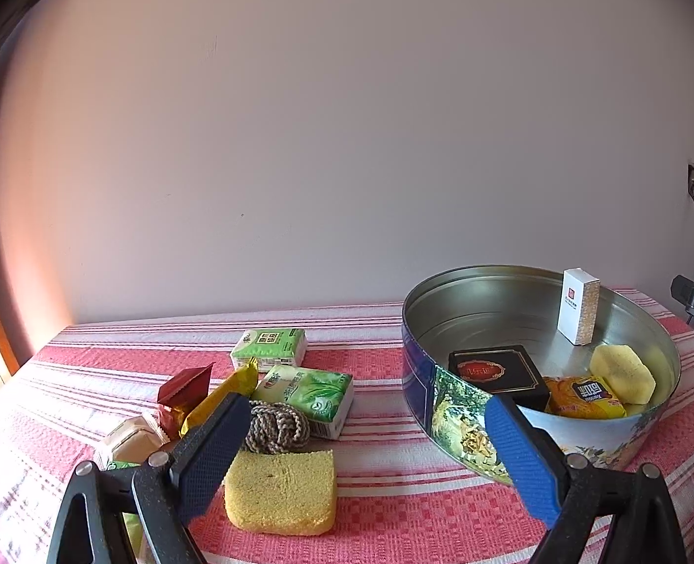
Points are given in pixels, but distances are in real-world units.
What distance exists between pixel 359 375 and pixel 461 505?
0.499ft

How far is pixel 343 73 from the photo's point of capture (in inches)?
11.99

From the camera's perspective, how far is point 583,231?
356 millimetres

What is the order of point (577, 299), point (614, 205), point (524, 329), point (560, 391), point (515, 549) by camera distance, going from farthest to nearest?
point (614, 205) → point (524, 329) → point (577, 299) → point (560, 391) → point (515, 549)

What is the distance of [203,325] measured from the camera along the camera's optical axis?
385mm

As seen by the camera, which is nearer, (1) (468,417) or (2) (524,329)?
(1) (468,417)

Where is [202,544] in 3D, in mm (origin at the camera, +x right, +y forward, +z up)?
(-88, 109, -147)

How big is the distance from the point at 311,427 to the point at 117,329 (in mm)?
411

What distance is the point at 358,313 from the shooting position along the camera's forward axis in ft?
1.274

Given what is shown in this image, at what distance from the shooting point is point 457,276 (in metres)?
0.311

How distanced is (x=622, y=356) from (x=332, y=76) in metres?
0.429

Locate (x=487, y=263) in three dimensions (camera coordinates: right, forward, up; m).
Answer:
(0.192, 0.383, 0.029)

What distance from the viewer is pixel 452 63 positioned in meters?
0.291

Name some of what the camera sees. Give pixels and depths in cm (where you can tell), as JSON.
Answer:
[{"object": "white box", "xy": [578, 305], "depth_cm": 23.2}, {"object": "black box", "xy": [498, 373], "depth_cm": 16.5}, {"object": "striped cloth", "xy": [412, 513], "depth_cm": 13.2}, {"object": "tin", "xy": [462, 415], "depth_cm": 14.5}, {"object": "sponge", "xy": [622, 373]}]

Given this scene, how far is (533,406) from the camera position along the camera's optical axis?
14.3 centimetres

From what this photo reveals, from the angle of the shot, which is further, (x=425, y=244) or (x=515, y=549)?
(x=425, y=244)

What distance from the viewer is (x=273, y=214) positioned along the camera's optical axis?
1.219 ft

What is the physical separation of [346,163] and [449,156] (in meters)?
0.127
